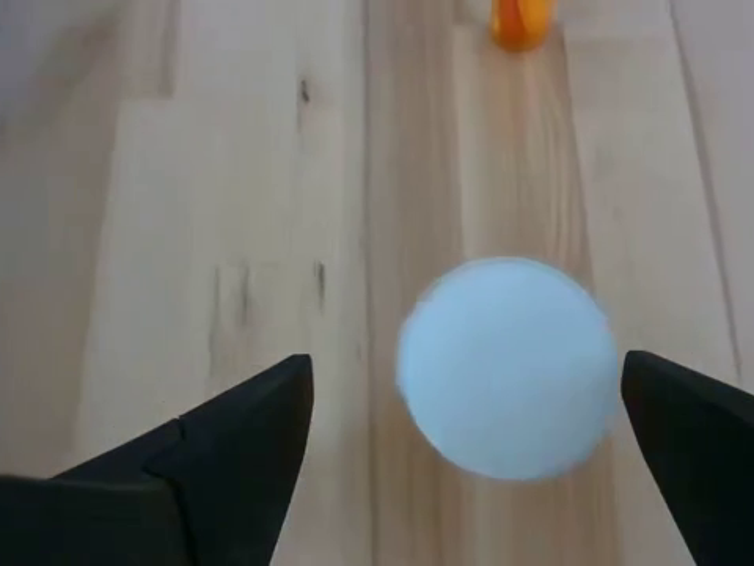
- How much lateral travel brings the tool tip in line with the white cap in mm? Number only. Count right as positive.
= +7
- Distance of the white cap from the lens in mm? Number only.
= 104
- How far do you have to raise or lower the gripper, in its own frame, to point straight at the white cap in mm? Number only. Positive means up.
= +5
